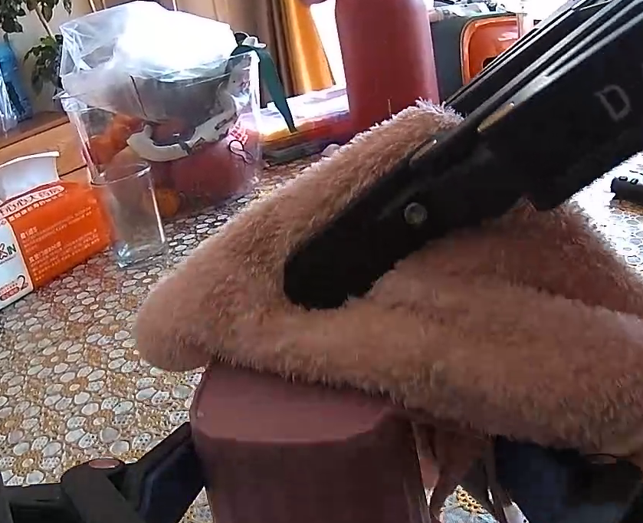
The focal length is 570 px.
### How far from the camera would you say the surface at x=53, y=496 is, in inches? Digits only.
3.5

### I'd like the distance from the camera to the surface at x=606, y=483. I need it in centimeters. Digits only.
8.4

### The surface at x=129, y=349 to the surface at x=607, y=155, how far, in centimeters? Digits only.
33.2

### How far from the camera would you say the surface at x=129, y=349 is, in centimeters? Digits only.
35.9

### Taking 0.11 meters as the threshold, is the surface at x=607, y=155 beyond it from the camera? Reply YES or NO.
NO

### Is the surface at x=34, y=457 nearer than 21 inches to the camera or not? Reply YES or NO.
YES

